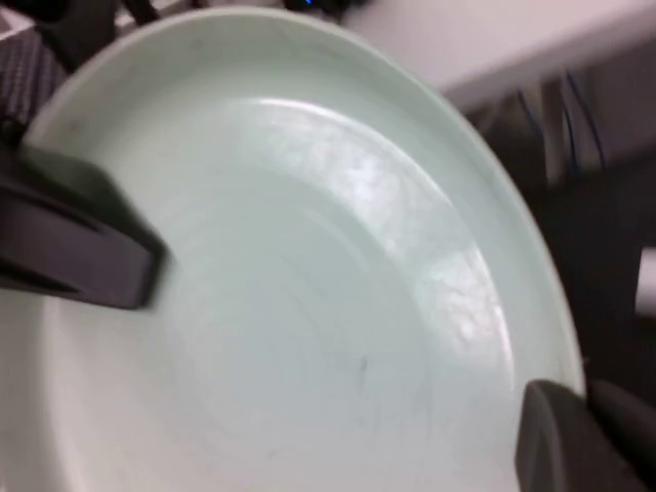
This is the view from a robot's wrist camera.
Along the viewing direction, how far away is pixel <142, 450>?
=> Roughly 16.9 cm.
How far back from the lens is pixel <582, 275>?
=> Depth: 54.4 cm.
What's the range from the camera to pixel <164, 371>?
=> The depth is 16.8 cm.
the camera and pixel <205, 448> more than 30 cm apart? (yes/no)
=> No.
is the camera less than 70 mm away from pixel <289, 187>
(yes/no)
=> No.
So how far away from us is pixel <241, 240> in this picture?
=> 16.2 cm.
